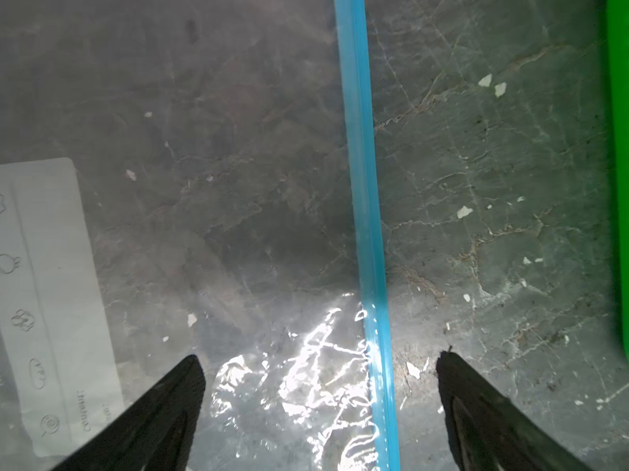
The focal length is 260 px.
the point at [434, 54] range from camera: 10.6 cm
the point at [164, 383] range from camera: 8.1 cm
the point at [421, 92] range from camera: 10.9 cm
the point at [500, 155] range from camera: 11.1 cm
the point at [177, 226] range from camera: 12.2 cm
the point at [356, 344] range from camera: 12.7 cm
